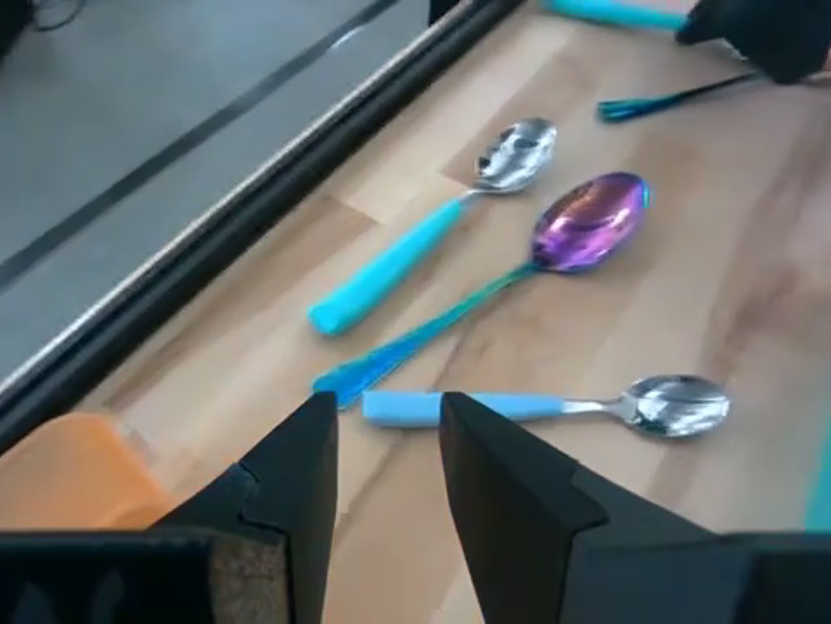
wrist view, how much up or down to line the jaws with the purple-headed spoon at (589,222)?
In the gripper's frame, the purple-headed spoon at (589,222) sits relative to its pointing line, up or down, at 0.1 inches up.
Left of the end effector or right of it, where's the purple-headed spoon at (589,222)?
Measured against the claw, the purple-headed spoon at (589,222) lies right.
Is the closest approach of the TCP's axis to the light blue handle at (352,302) within 1.8 inches?
yes
Tell me how much farther the gripper must advance to line up with the light blue handle at (352,302).
The forward distance from the fingertips along the approach axis to the light blue handle at (352,302) is 6.6 inches.
